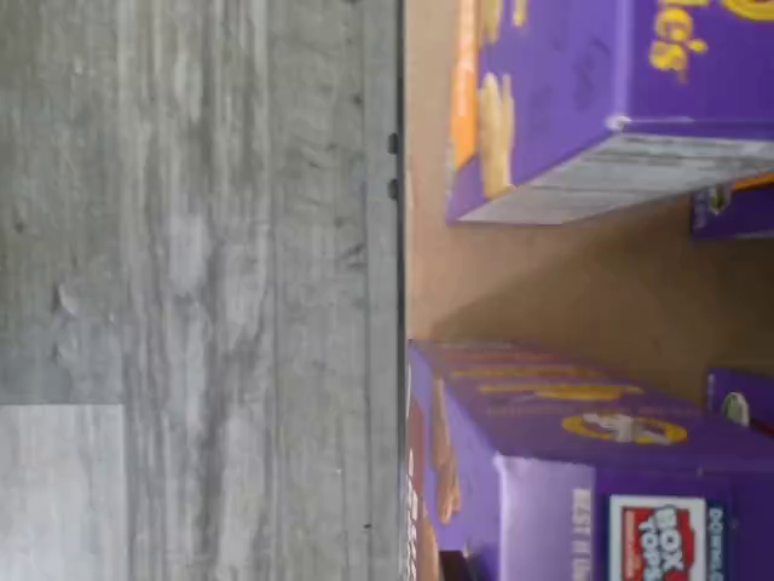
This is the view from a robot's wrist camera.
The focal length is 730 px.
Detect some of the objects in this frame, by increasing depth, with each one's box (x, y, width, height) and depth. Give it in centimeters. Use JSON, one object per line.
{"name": "purple snack box", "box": [446, 0, 328, 224], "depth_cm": 13.6}
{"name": "purple snack box", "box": [692, 174, 82, 64], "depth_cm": 27.3}
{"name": "purple snack box", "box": [706, 368, 68, 69], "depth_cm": 28.4}

